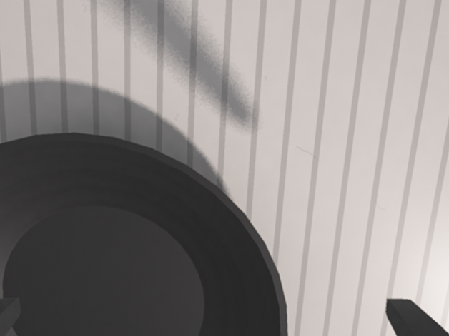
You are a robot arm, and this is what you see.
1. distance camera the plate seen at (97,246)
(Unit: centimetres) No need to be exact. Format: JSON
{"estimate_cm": 20}
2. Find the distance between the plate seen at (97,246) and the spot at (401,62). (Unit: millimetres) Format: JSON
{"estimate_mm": 146}
